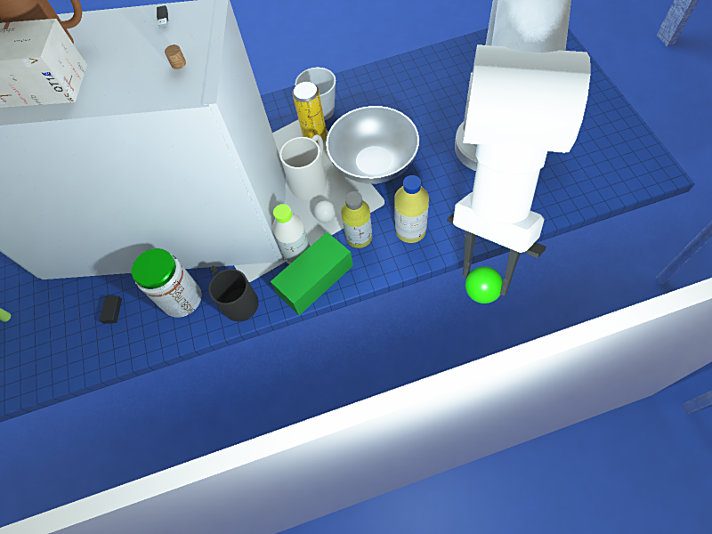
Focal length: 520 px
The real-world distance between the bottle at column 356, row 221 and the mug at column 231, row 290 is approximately 27.0cm.
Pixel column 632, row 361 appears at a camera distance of 74.9cm.
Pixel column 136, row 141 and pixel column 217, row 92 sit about 13.4cm from each other.
